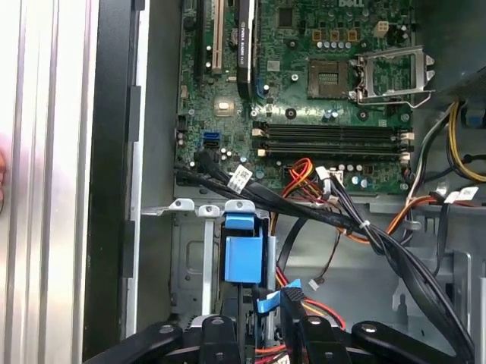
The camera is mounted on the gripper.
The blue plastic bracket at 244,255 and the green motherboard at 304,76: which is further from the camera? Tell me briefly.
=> The green motherboard sits farther back.
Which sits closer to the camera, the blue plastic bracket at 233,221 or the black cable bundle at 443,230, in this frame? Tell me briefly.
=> The blue plastic bracket is nearer the lens.
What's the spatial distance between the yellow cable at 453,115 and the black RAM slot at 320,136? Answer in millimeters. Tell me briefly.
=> It's about 130 millimeters.
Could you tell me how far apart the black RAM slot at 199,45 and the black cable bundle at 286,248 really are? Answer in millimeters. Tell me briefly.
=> Roughly 229 millimeters.
